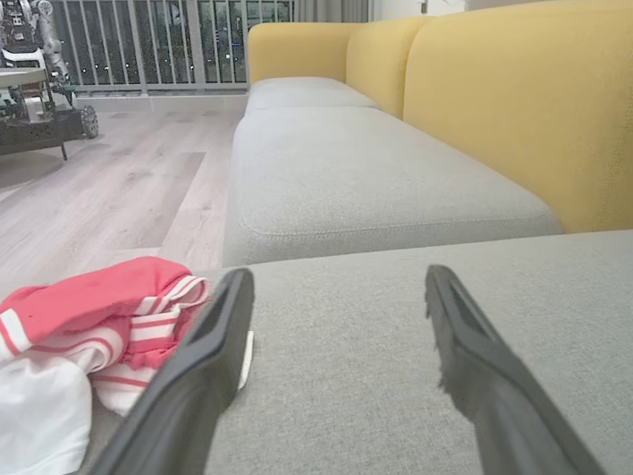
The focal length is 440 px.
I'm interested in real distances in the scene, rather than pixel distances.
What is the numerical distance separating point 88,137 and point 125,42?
1.18 metres

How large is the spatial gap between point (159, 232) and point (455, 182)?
1011 millimetres

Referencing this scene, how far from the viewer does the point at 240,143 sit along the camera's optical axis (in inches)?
46.99

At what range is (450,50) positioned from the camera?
1174 mm

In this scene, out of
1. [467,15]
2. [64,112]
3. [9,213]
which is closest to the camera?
[467,15]

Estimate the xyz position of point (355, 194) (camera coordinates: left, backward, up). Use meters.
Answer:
(-0.061, -0.713, 0.071)

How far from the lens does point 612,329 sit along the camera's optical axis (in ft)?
1.14

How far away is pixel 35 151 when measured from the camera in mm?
2406

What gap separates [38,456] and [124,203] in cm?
153.5

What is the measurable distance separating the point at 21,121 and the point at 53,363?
8.955 feet

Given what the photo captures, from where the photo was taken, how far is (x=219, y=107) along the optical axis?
349.3cm

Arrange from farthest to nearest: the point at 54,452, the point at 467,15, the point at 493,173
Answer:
the point at 467,15, the point at 493,173, the point at 54,452

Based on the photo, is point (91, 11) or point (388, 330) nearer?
point (388, 330)

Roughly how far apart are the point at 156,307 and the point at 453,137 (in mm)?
1028

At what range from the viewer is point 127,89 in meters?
3.49

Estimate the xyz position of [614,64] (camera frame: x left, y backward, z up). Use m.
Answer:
(-0.449, -0.623, 0.260)

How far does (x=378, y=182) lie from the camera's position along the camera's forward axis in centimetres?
74.9

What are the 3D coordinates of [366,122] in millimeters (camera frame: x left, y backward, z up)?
(-134, -1207, 324)

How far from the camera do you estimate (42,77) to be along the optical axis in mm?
1943

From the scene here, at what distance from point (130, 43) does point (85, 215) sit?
237.8cm

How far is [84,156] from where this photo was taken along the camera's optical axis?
229.7cm

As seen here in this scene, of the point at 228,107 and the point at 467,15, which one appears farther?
the point at 228,107
